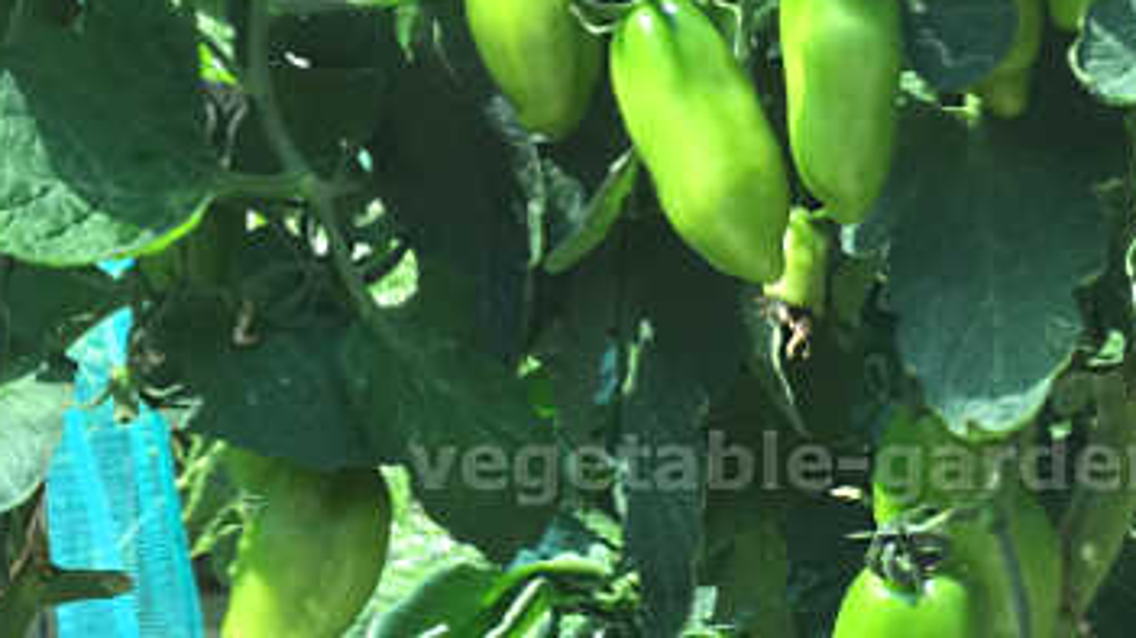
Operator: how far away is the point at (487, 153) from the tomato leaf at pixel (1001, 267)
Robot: 0.18 m
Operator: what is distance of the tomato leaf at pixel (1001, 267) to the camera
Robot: 1.25 m
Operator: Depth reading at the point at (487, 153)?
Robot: 1.32 m
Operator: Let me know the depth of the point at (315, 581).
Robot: 1.30 m
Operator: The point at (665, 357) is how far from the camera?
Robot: 1.33 m
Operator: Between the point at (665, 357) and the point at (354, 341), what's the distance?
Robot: 0.10 m
